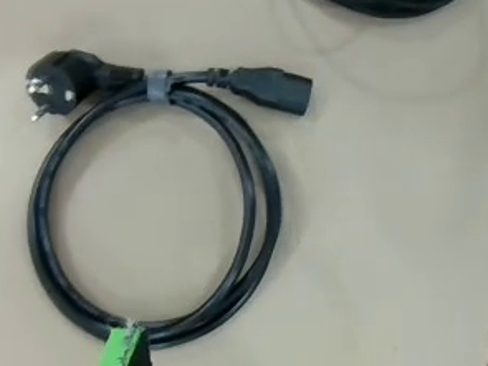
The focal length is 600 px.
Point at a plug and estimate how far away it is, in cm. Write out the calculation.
Location: (277, 88)
Opposite edges: (227, 74), (307, 99)
Size in the image = √((307 - 227)² + (99 - 74)²) = 84 px
Physical size ≈ 4.9 cm
Depth = focal length · physical size / size in the image = 600 · 4.9 / 84 = 35.0 cm
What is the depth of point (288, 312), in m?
0.343
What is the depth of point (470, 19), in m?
0.366
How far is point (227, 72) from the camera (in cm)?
33.8
